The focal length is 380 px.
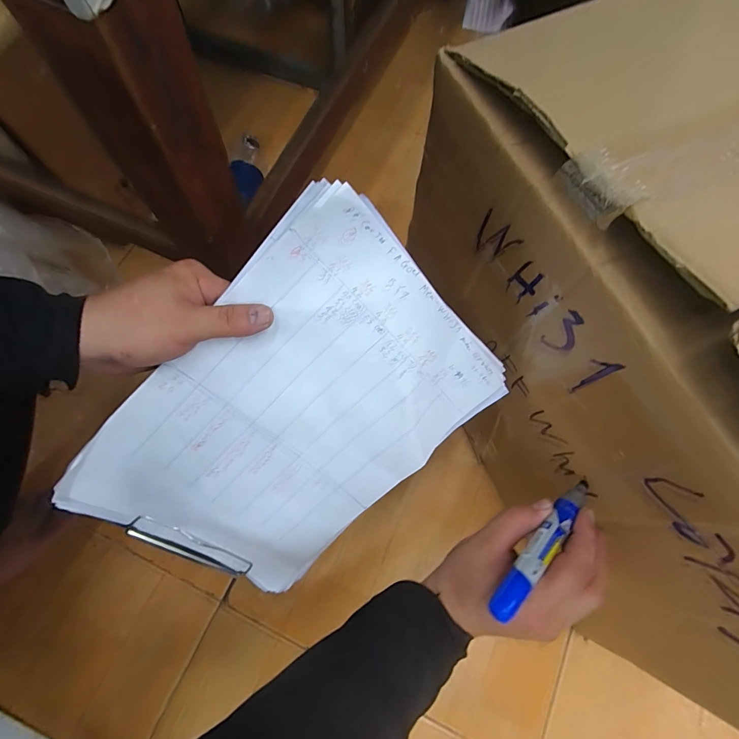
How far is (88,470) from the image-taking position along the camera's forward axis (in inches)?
10.83

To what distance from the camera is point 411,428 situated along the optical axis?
12.55 inches

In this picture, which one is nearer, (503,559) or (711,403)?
(711,403)

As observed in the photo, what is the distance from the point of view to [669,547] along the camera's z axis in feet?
0.83

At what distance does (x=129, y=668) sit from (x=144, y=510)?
291mm

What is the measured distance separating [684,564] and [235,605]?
0.46 meters

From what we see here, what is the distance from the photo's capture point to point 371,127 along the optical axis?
0.72 meters

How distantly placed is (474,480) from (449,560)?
0.758 feet

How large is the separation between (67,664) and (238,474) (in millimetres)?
381

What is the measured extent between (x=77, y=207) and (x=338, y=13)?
1.848 feet

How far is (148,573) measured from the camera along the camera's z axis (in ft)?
1.56

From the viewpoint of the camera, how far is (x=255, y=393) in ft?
0.96

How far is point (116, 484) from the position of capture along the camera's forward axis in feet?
0.94

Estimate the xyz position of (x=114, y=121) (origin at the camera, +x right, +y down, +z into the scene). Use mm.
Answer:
(-157, -153, 236)

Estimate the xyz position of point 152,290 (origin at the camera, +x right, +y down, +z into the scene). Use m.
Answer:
(-0.136, -0.049, 0.240)

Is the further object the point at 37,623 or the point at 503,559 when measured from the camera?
the point at 37,623

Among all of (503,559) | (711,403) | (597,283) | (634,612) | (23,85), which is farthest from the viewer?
(23,85)

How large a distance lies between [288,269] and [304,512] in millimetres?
211

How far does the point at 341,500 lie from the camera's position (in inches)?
13.49

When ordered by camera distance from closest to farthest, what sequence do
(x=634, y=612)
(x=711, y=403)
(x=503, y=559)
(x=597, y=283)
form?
(x=711, y=403) < (x=597, y=283) < (x=503, y=559) < (x=634, y=612)

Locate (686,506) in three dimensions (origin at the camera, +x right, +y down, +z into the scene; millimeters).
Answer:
(186, 80, 225)

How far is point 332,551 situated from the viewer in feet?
1.60

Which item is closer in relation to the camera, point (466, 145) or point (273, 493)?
point (466, 145)
